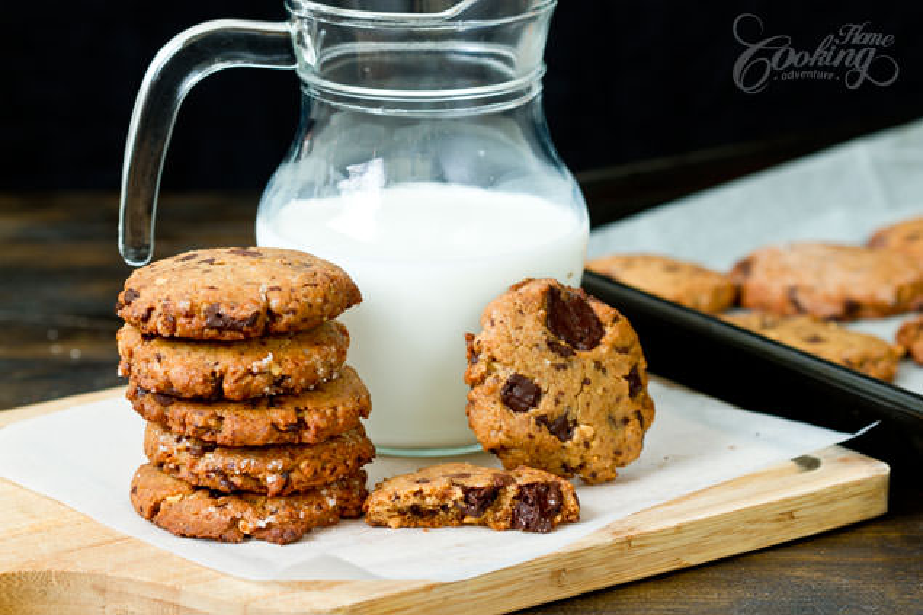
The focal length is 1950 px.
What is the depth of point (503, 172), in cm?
66.6
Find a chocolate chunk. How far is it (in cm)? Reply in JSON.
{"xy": [573, 319], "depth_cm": 64.1}
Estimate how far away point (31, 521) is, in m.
0.606
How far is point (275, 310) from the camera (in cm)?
58.0
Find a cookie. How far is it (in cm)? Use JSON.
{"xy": [236, 294], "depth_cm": 58.0}
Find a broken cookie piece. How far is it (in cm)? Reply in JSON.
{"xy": [473, 499], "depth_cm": 59.6}
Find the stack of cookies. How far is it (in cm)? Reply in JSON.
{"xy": [244, 393], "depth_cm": 57.9}
